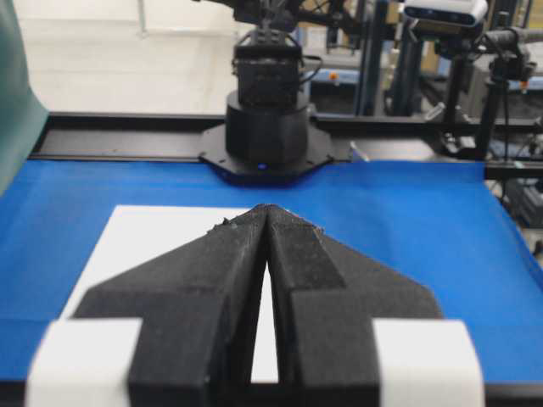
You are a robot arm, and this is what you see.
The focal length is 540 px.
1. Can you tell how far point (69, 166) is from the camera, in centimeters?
81.5
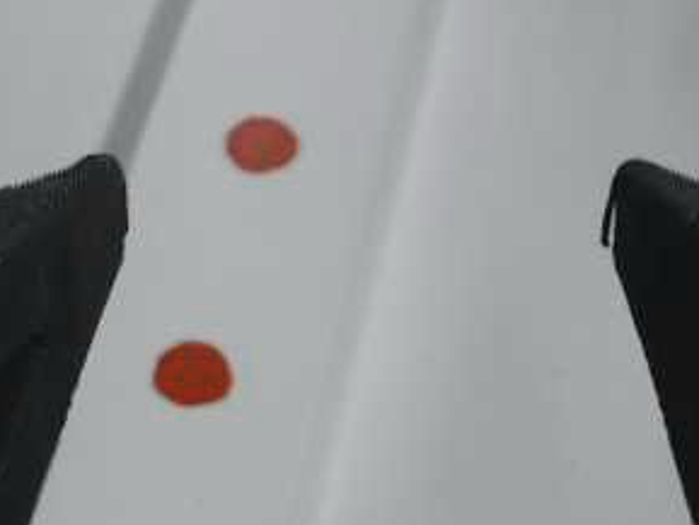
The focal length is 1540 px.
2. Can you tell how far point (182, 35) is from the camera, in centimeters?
38.1
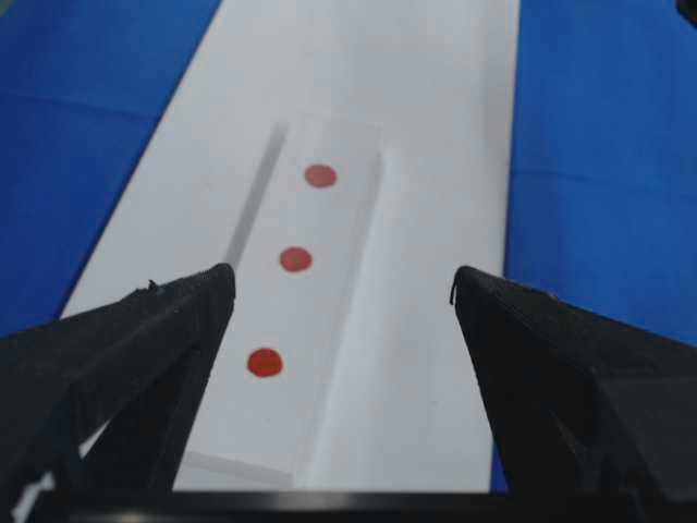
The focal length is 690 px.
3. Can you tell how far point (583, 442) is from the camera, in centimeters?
9.3
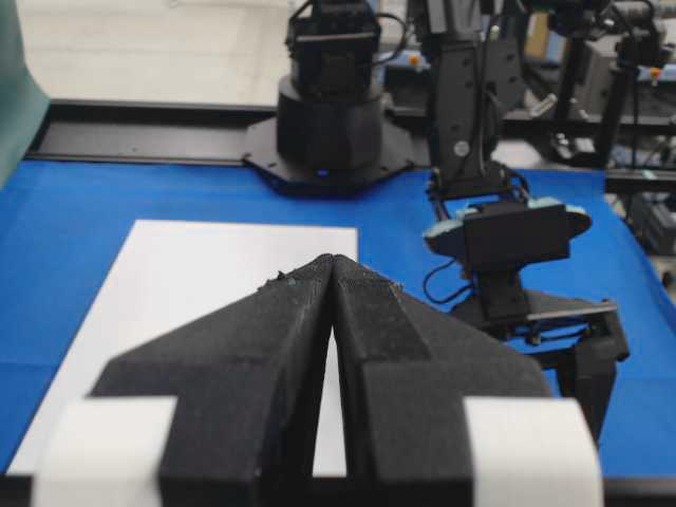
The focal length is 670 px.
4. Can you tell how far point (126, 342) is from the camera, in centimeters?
12.1
